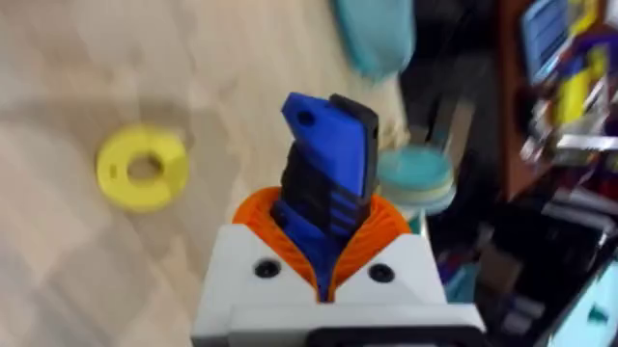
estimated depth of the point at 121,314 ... 41.1 cm
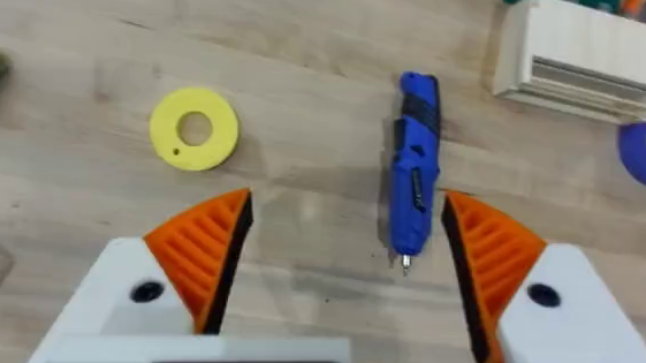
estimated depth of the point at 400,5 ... 50.3 cm
